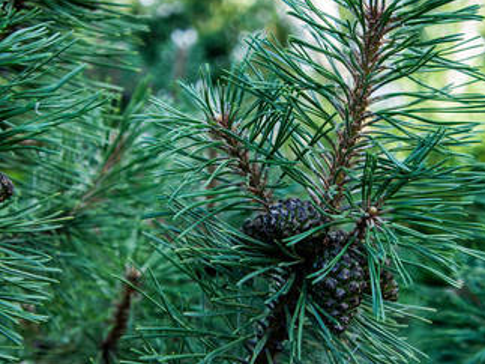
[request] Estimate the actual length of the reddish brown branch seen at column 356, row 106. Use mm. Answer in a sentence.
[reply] It's about 91 millimeters long.
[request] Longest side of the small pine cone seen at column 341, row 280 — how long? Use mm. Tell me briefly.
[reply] Maybe 42 millimeters.
